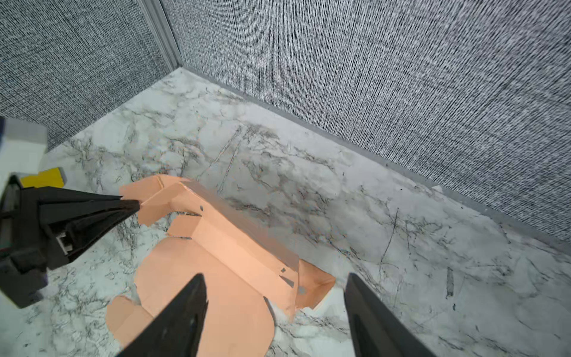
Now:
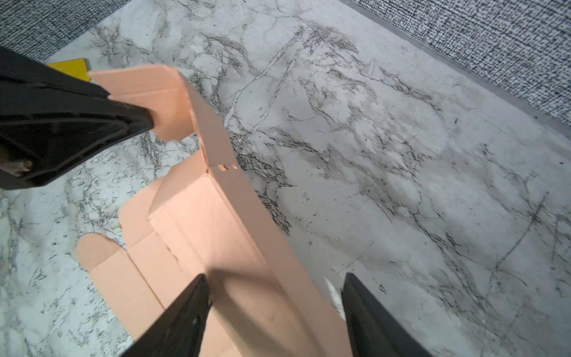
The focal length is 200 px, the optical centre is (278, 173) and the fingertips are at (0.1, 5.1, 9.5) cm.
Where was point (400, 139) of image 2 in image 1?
[313, 191]
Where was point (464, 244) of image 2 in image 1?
[361, 252]
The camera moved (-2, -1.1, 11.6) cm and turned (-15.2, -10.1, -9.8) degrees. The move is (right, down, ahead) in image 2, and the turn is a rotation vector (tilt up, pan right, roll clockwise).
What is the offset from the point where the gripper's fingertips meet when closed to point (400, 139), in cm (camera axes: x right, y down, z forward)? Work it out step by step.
Same point in image 1: (313, 191)
Lens distortion: small
Without the rotation = (313, 191) rotated by (15.2, 10.1, 9.8) degrees = (352, 146)
Disparity in x = 352 - 400 = -48 px
Pixels from centre = 352 - 278 = 74 px
Depth = (focal length · move right - pixels from centre · move ahead) / disparity = (200 · (-2) - 74 · 11.6) / (-48) = (-400 - 858.4) / (-48) = -1258.4 / (-48) = 26.2 cm
Right of the camera ≈ 16.0 cm
Down from the camera ≈ -4.1 cm
From the fingertips = (right, down, depth) - fingertips = (16.0, -4.1, 26.2) - (0.1, 5.1, 9.5) = (15.9, -9.2, 16.7) cm
Would the fingertips close on that exact spot? no
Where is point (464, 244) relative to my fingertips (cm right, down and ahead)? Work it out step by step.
Same point in image 1: (361, 252)
Lens distortion: small
Without the rotation = (361, 252) rotated by (15.2, 10.1, 9.8) degrees = (387, 215)
Disparity in x = 387 - 464 = -77 px
Pixels from centre = 387 - 278 = 109 px
Depth = (focal length · move right - pixels from centre · move ahead) / disparity = (200 · (-2) - 109 · 11.6) / (-77) = (-400 - 1264.4) / (-77) = -1664.4 / (-77) = 21.6 cm
Right of the camera ≈ 20.2 cm
Down from the camera ≈ 7.3 cm
From the fingertips = (right, down, depth) - fingertips = (20.2, 7.3, 21.6) - (0.1, 5.1, 9.5) = (20.1, 2.2, 12.1) cm
Would the fingertips close on that exact spot? no
